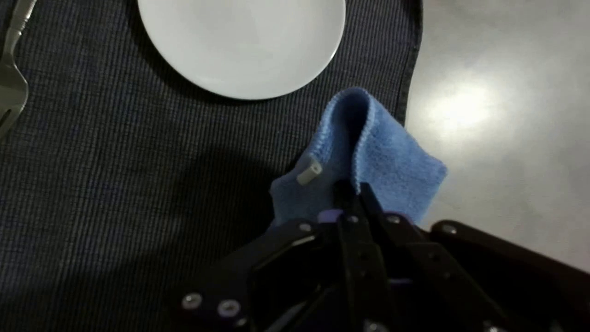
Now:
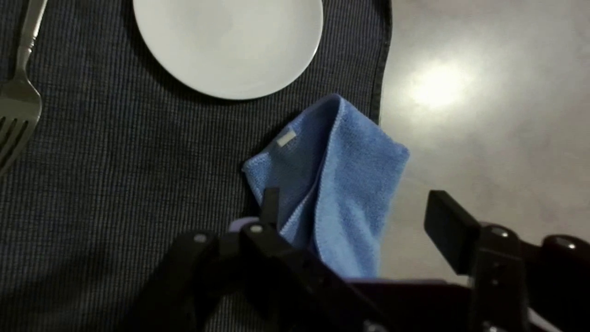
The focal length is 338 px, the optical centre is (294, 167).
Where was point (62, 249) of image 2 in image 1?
[33, 256]
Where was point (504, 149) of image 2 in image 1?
[546, 174]
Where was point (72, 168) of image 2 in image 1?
[54, 166]
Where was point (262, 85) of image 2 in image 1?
[274, 85]
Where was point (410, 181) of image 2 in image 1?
[438, 204]
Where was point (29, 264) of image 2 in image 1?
out of view
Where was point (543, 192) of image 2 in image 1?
out of view
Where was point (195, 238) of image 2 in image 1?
on the gripper
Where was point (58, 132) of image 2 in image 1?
[43, 124]
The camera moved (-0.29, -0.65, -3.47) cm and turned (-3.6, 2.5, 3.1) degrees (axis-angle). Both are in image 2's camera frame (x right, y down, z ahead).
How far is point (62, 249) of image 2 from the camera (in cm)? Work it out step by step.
Match in image 1: (33, 256)
Lens distortion: small
With the camera's turn undone = (33, 256) rotated by (3.6, -2.5, -3.1) degrees = (18, 251)
Disparity in x = 18 - 62 = -44 px
Pixels from centre = 18 - 294 = -276 px
Depth = (focal length * move right - pixels from centre * move ahead) / disparity = (338 * (-0.29) - (-276) * (-3.47)) / (-44) = (-98.02 - 957.72) / (-44) = -1055.74 / (-44) = 24.0 cm
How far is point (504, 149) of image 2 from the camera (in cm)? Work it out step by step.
Match in image 1: (546, 174)
Lens distortion: small
With the camera's turn undone = (546, 174) rotated by (3.6, -2.5, -3.1) degrees = (524, 140)
Disparity in x = 524 - 504 = 20 px
Pixels from centre = 524 - 294 = 230 px
Depth = (focal length * move right - pixels from centre * move ahead) / disparity = (338 * (-0.29) - 230 * (-3.47)) / 20 = (-98.02 - (-798.1)) / 20 = 700.08 / 20 = 35.0 cm
